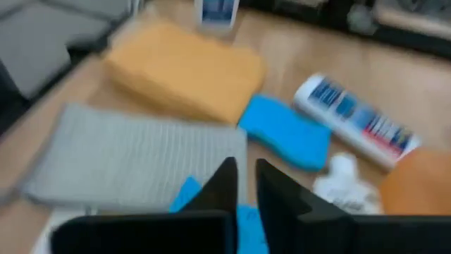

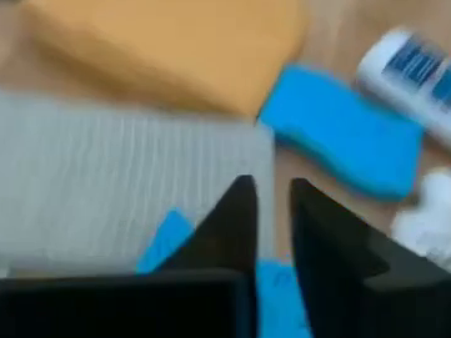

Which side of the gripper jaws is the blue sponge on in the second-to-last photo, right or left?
Right
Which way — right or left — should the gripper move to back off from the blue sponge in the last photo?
Left
